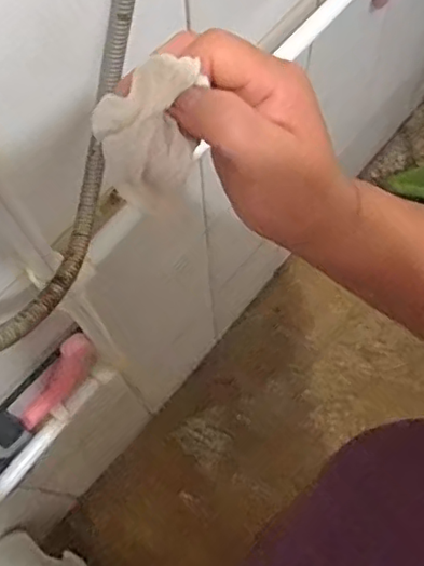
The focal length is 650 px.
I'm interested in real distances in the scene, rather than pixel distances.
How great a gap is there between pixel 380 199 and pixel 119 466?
115.6 cm

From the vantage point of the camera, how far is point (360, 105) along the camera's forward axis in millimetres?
1621

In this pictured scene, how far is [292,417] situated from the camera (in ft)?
4.69

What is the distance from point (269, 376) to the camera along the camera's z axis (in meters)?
1.43

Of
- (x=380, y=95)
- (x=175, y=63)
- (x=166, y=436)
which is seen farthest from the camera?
(x=380, y=95)

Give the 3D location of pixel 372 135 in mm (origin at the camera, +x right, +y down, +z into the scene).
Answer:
(430, -398, 1688)

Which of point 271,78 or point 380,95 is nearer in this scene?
point 271,78

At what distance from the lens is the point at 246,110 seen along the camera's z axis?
0.873 ft

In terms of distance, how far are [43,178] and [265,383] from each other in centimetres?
104.2

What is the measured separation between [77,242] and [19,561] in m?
0.81

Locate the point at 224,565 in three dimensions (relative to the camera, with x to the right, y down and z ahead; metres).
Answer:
(0.025, 0.540, 1.385)

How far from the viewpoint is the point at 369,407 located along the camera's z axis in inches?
55.85

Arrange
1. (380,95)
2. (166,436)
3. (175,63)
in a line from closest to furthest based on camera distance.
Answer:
1. (175,63)
2. (166,436)
3. (380,95)

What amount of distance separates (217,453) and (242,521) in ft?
0.45

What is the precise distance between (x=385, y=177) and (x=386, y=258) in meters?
1.33

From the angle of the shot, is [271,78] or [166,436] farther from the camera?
[166,436]

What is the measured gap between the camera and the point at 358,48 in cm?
148.6

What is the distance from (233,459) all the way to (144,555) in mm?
247

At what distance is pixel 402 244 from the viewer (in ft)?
1.07

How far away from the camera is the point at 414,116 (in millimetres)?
1608

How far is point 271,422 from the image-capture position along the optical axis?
4.702 ft

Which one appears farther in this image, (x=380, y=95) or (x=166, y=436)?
(x=380, y=95)

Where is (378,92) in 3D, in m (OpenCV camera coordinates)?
(0.422, -0.485, 1.581)
